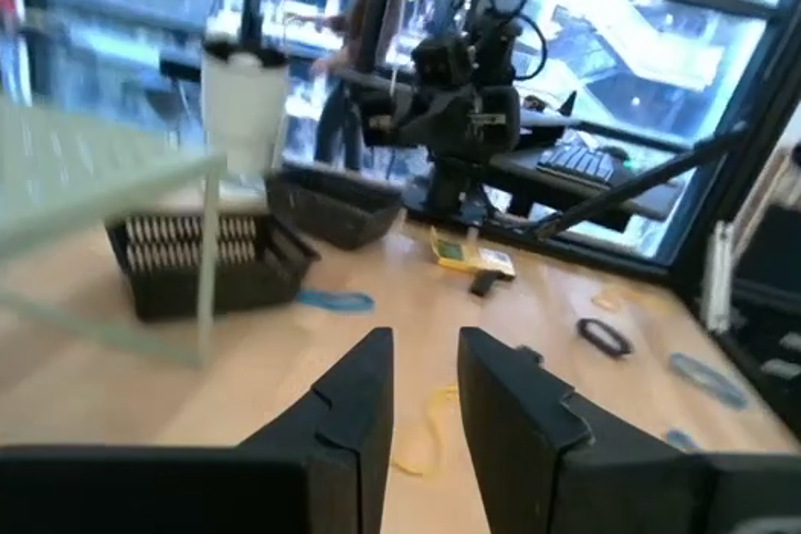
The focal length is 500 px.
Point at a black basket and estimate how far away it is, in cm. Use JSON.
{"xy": [340, 208], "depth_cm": 57.0}
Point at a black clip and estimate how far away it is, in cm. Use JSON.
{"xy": [595, 330], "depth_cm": 52.7}
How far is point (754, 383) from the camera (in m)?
0.51
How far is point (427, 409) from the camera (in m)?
0.36
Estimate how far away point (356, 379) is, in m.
0.08
